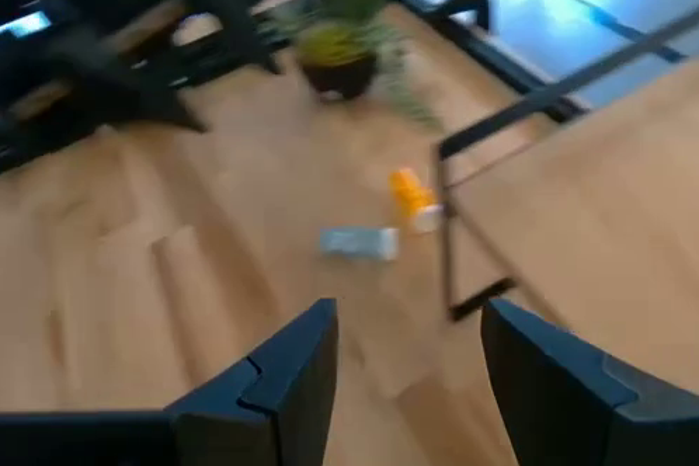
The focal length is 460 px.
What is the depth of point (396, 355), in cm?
34.2
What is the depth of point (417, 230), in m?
0.405
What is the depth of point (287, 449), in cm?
6.3
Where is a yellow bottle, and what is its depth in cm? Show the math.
Position in the image: (416, 200)
Edges: (401, 170), (431, 230)
Apparent size = √((431 - 401)² + (230 - 170)²) = 67 px
True size ≈ 6.3 cm
Depth = focal length · true size / apparent size = 460 · 6.3 / 67 = 43.3 cm
